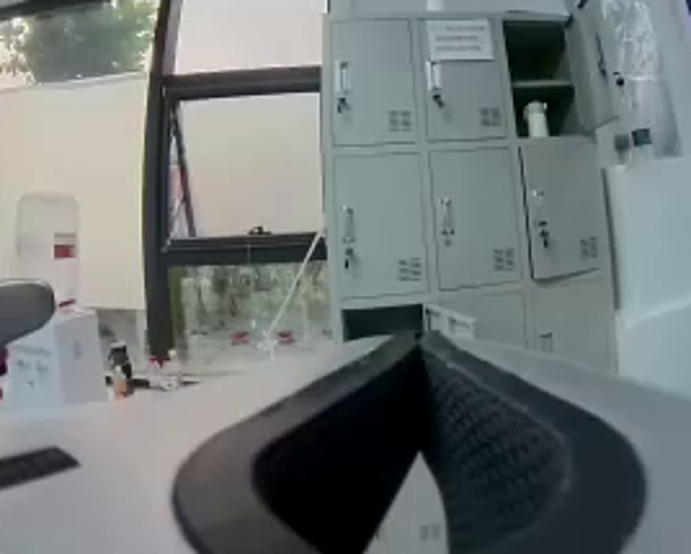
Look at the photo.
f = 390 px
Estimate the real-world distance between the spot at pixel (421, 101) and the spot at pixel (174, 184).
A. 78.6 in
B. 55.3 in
B. 55.3 in
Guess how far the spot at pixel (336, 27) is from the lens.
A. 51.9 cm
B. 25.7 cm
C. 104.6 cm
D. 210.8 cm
C. 104.6 cm
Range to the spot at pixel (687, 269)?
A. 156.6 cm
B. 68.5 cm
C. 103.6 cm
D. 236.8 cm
C. 103.6 cm
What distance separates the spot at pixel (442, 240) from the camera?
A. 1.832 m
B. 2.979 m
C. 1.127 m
C. 1.127 m
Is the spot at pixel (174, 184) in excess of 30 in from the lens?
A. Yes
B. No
A. Yes
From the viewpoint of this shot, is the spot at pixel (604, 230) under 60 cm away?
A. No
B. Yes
A. No
